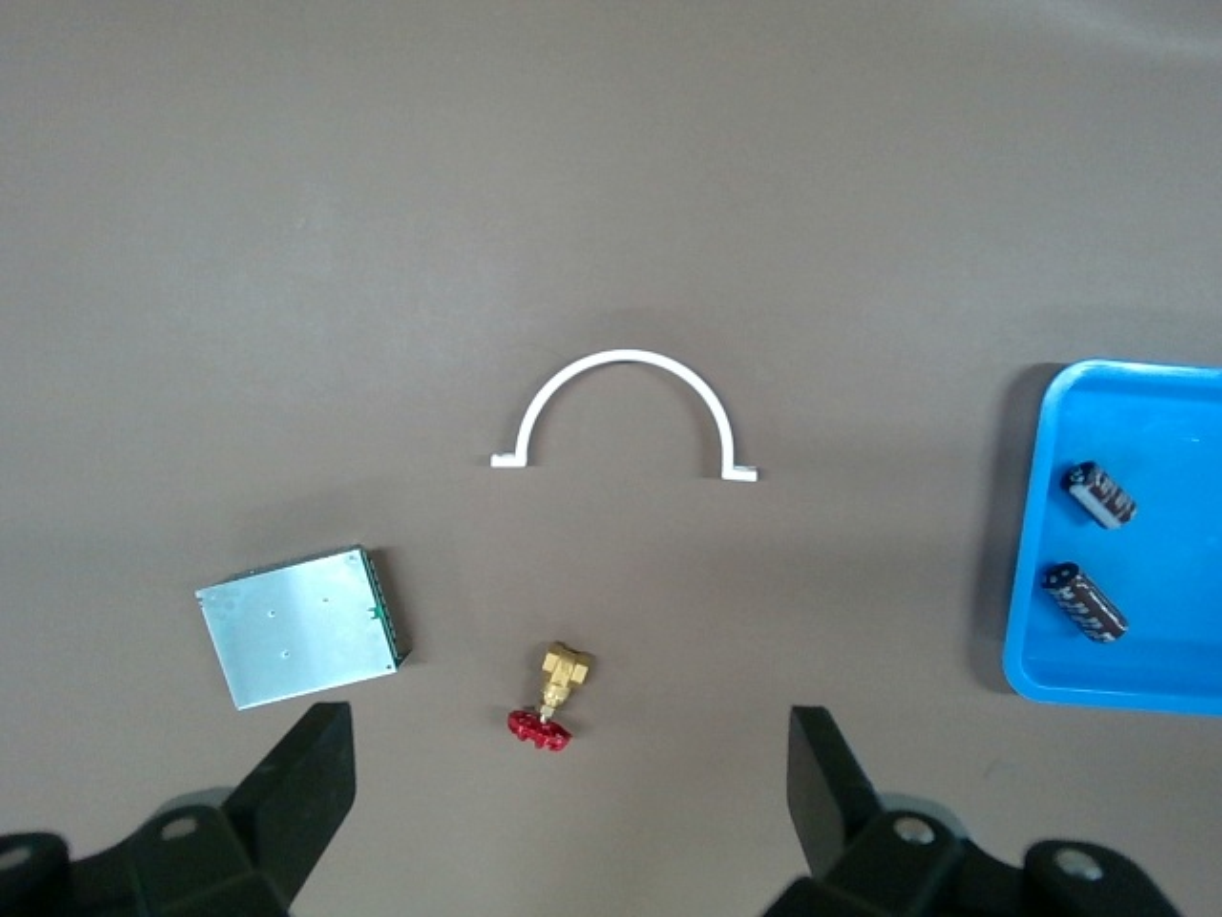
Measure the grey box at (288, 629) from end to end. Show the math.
True size ≈ 13.2 cm
Edges: (217, 647), (384, 607)
Apparent size = √((384 − 217)² + (647 − 607)²) = 172 px
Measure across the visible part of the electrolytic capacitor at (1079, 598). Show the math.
True size ≈ 6.9 cm
Edges: (1052, 568), (1118, 639)
Apparent size = √((1118 − 1052)² + (639 − 568)²) = 97 px
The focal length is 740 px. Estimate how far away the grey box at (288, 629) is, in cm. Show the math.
Depth = focal length × true size / apparent size = 740 × 13.2 / 172 = 56.8 cm
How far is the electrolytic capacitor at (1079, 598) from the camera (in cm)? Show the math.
Depth = focal length × true size / apparent size = 740 × 6.9 / 97 = 52.6 cm
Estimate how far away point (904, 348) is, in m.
0.561
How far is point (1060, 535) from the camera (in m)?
0.577
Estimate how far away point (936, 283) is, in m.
0.554
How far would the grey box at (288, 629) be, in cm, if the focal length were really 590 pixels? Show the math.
Depth = focal length × true size / apparent size = 590 × 13.2 / 172 = 45.3 cm
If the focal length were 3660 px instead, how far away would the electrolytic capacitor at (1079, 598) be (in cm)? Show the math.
Depth = focal length × true size / apparent size = 3660 × 6.9 / 97 = 260.4 cm
